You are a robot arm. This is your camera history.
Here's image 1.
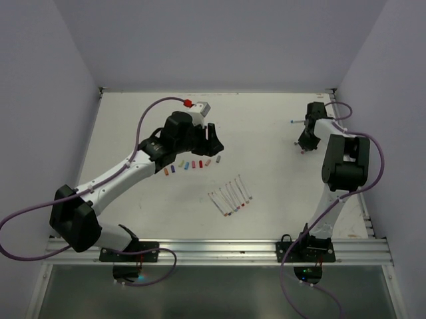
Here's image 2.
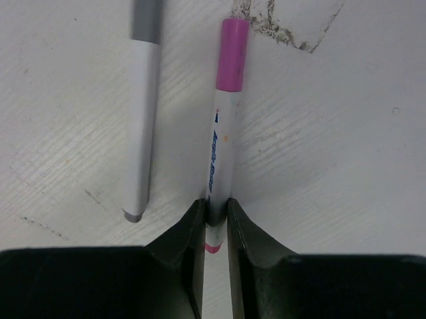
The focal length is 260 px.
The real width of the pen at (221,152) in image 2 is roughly 0.012 m.
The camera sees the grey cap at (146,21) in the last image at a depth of 0.116 m.
